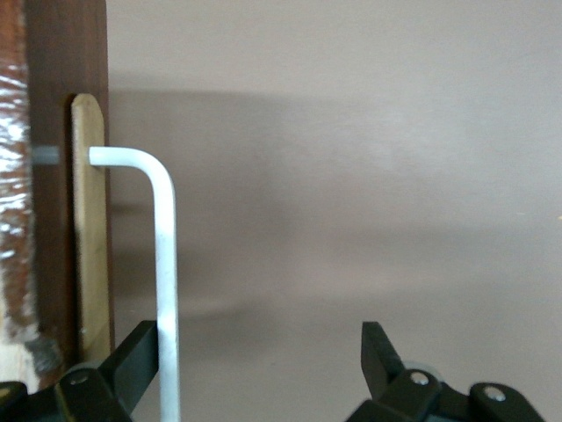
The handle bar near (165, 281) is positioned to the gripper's left.
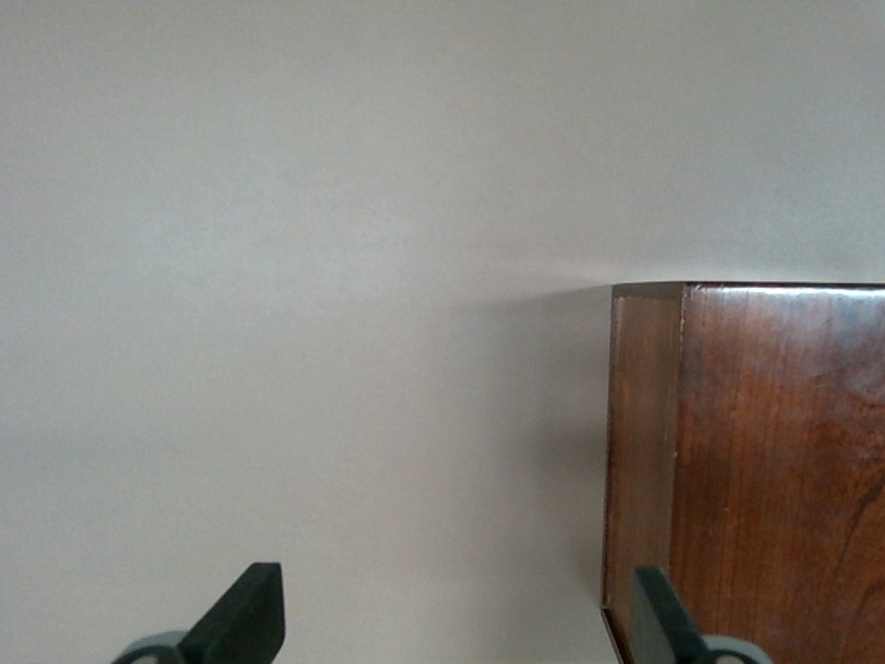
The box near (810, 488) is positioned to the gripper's right.
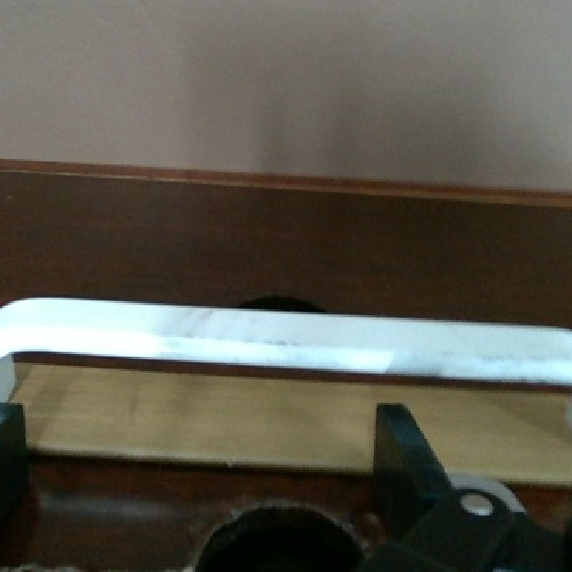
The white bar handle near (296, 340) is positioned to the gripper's right.
